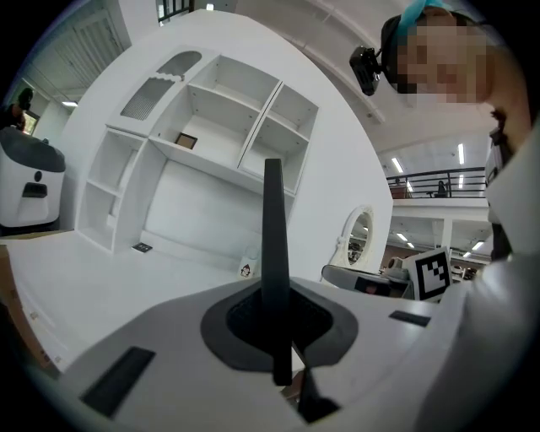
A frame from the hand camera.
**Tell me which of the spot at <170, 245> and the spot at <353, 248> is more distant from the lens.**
the spot at <353, 248>

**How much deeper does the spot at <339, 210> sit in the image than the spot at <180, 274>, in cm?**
59.0 cm

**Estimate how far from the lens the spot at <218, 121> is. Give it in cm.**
61.3 cm

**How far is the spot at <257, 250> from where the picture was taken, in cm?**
64.5 cm

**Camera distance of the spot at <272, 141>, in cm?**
69.2 cm

